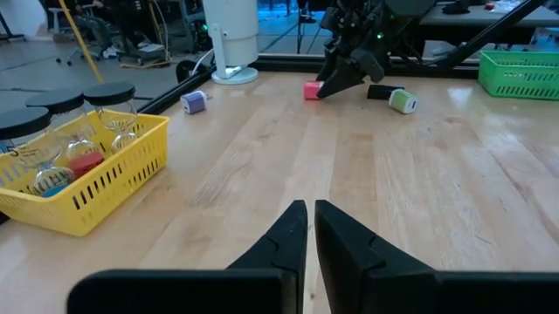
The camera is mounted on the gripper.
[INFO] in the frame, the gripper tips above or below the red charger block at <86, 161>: below
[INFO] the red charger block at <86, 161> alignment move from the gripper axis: left: 9 in; down: 2 in
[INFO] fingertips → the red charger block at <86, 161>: 11 in
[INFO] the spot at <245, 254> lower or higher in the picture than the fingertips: lower
